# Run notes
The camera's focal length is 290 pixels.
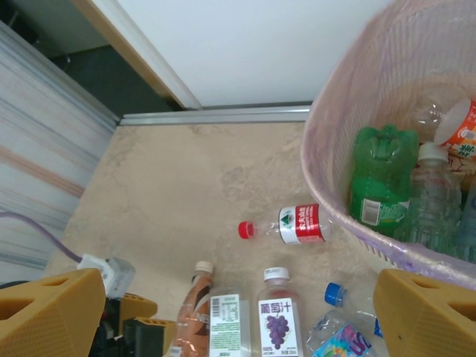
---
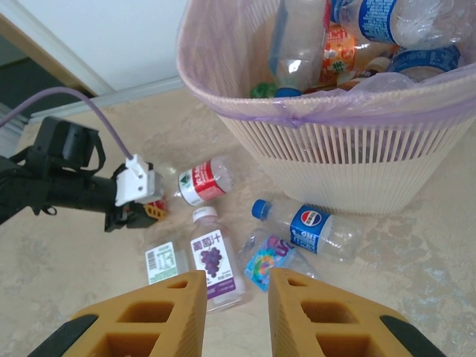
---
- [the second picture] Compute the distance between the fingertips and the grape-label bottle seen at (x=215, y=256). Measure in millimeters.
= 355
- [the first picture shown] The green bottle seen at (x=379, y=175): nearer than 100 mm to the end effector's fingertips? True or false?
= False
